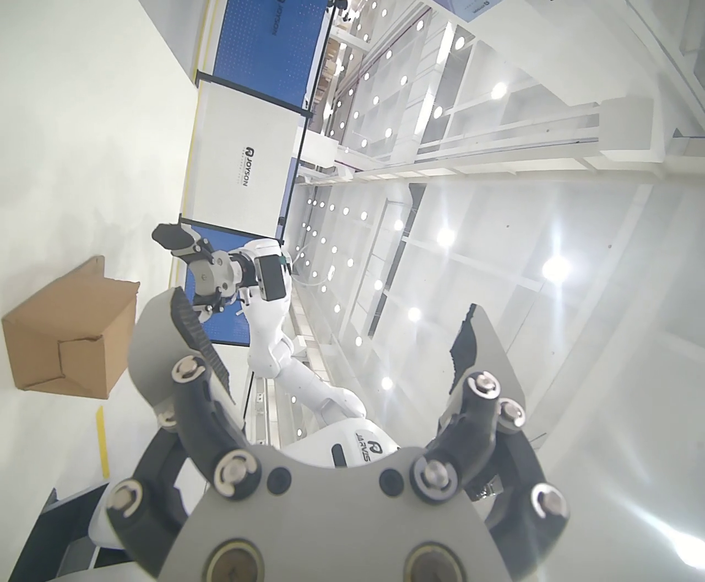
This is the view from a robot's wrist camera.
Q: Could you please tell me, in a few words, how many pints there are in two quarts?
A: Four pints
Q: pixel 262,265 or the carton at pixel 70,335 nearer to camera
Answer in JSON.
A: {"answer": "carton at pixel 70,335"}
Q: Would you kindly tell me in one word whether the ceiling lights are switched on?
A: Yes
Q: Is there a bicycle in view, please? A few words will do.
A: No, no bicycle is visible.
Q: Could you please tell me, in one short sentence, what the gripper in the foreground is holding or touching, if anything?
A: The gripper is open and isn't holding anything.
